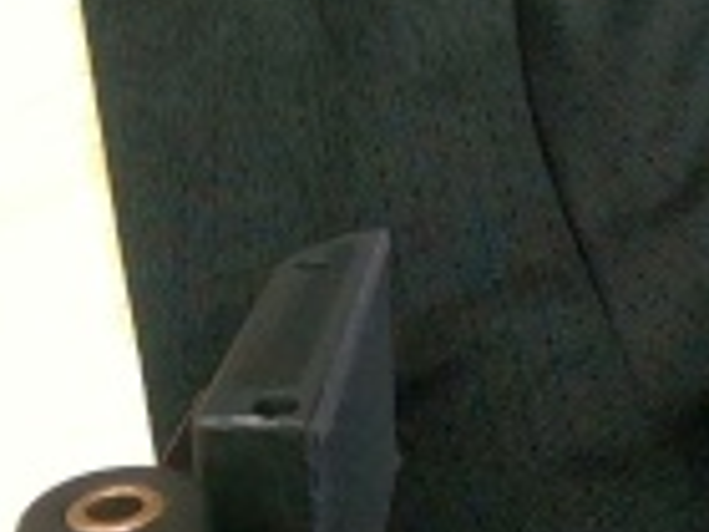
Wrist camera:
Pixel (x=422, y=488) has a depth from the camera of 94 millimeters.
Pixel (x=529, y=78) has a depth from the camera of 111 millimeters.
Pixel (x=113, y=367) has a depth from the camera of 115 millimeters.
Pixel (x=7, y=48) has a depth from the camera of 135 millimeters.
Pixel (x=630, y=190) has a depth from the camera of 103 millimeters.
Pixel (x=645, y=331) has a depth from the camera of 97 millimeters.
